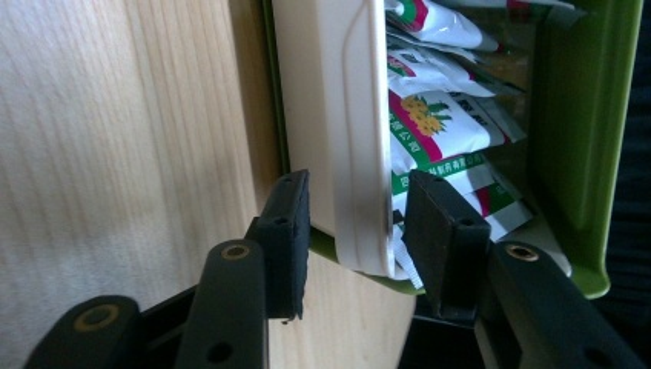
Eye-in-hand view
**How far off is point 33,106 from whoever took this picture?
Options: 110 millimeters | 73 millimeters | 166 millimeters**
73 millimeters

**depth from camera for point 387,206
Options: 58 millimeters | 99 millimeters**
99 millimeters

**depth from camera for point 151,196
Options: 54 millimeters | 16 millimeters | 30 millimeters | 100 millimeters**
100 millimeters

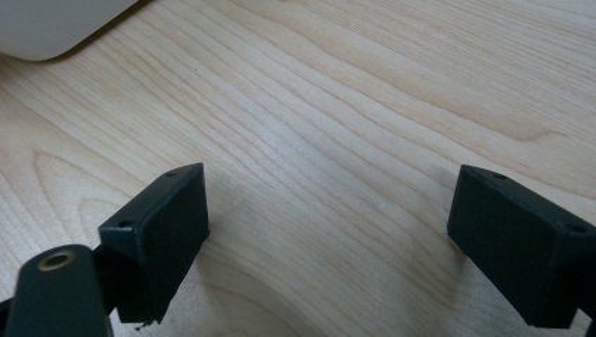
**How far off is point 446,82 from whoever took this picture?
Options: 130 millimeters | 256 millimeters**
130 millimeters

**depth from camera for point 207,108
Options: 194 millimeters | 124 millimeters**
124 millimeters

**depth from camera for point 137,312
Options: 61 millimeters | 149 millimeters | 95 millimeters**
61 millimeters

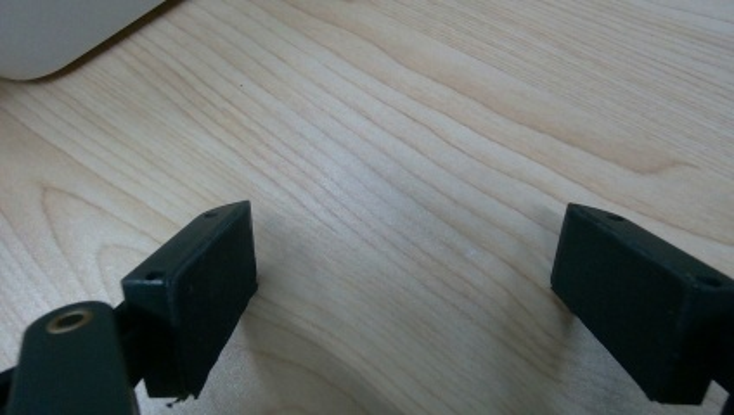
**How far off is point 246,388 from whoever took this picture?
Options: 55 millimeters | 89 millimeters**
89 millimeters

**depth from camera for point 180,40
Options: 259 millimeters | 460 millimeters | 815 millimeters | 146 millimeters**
146 millimeters

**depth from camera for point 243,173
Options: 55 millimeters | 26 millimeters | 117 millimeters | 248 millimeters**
117 millimeters

